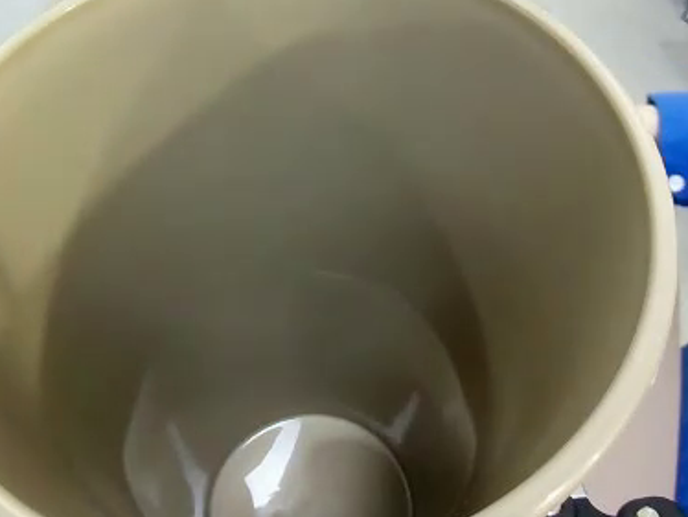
### Tell me the distance from the viewpoint to point [641, 216]. Tell me briefly.
Close to 0.083 m.

### Tell me the distance from the viewpoint to point [205, 76]. Tell me briefly.
Close to 0.121 m.

### Tell me the distance from the viewpoint to point [499, 398]. Tell me briefly.
Close to 0.137 m.

### Tell me the distance from the viewpoint to point [168, 74]. Tell me briefly.
Close to 0.118 m.

